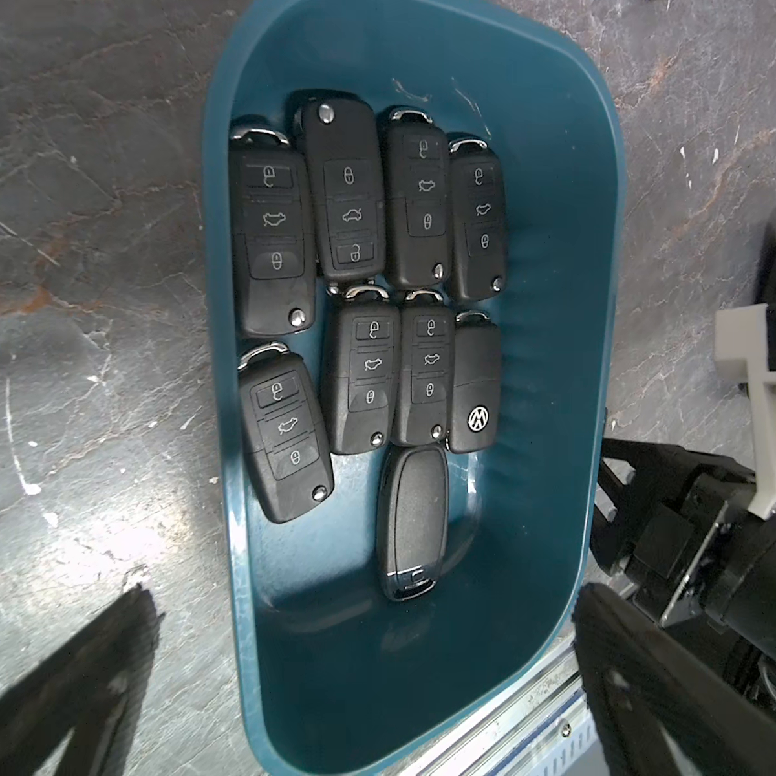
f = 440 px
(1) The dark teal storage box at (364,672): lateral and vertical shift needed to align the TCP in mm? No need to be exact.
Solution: 0 mm to the left, then 115 mm down
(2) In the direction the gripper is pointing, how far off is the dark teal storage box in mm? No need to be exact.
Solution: 57 mm
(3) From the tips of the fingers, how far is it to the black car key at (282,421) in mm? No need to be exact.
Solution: 88 mm
